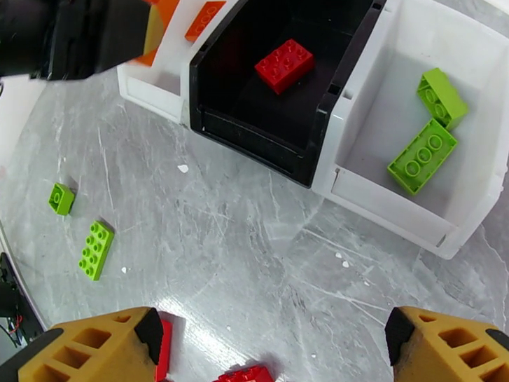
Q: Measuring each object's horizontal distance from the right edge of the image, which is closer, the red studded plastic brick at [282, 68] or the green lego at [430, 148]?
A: the green lego
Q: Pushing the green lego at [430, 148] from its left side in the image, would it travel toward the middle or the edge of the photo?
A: the edge
